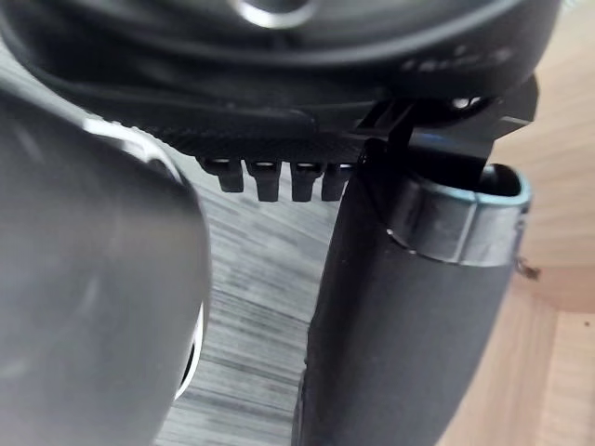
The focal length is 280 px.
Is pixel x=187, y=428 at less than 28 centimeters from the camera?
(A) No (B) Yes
(A)
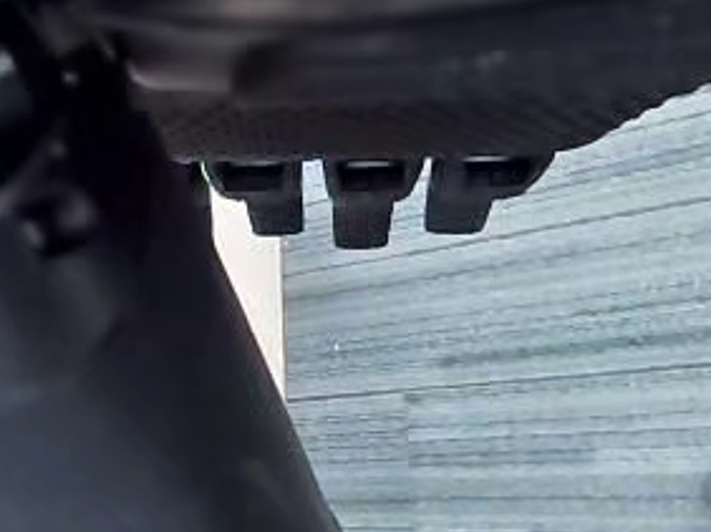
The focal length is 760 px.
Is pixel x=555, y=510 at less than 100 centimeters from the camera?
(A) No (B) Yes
(B)
